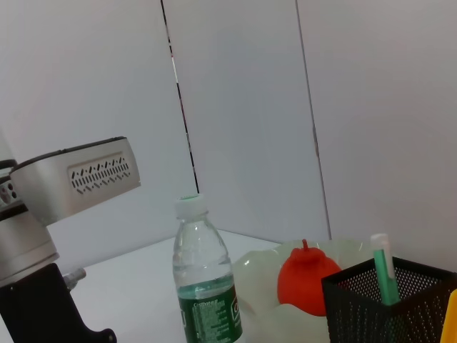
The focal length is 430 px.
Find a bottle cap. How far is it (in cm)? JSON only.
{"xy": [189, 207], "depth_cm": 42.1}
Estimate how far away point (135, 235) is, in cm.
94.7
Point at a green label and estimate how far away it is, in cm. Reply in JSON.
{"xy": [211, 321], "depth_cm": 42.0}
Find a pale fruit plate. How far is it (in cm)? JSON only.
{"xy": [270, 321], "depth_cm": 45.4}
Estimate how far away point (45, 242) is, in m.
0.35
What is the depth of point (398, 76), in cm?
52.6
